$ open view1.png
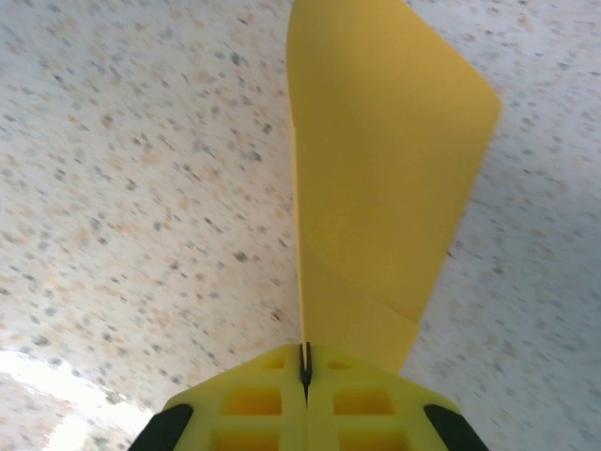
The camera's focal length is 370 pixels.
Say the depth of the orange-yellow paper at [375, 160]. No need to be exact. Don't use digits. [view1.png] Fourteen centimetres
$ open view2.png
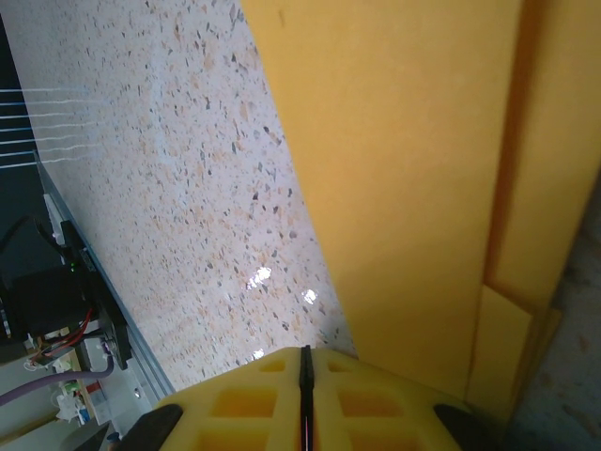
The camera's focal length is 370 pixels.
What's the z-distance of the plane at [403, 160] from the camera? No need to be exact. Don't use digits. Six centimetres
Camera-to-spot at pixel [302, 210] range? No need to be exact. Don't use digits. Nine centimetres
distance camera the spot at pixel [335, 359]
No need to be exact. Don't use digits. Eight centimetres
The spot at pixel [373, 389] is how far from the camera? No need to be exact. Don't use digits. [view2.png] Seven centimetres
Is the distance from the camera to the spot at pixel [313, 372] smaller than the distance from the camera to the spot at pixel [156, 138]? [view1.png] Yep
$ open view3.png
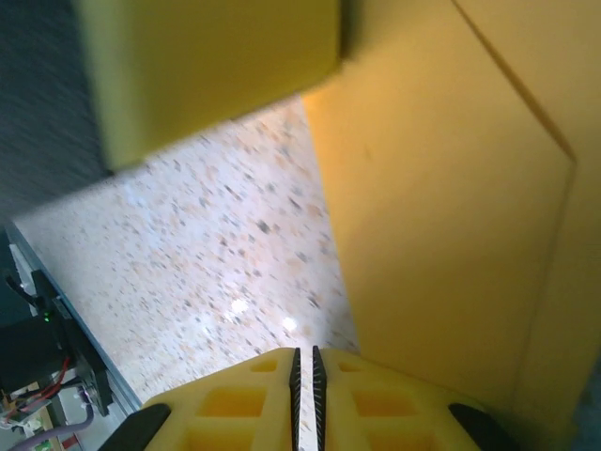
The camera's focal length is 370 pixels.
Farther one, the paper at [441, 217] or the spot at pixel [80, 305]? The spot at pixel [80, 305]
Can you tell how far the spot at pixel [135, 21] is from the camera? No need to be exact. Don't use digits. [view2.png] Thirteen centimetres
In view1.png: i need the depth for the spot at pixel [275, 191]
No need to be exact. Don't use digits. Fourteen centimetres
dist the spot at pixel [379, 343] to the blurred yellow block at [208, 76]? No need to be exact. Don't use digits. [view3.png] Seven centimetres
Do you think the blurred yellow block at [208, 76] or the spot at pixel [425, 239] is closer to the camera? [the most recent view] The blurred yellow block at [208, 76]
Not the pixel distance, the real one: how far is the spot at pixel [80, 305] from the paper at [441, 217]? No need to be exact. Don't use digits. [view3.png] Thirty-five centimetres
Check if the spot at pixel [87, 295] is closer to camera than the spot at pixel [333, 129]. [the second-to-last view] Nope
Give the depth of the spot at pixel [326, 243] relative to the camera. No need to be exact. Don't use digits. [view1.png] Thirteen centimetres
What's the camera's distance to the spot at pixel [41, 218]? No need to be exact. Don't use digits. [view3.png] Thirty-five centimetres
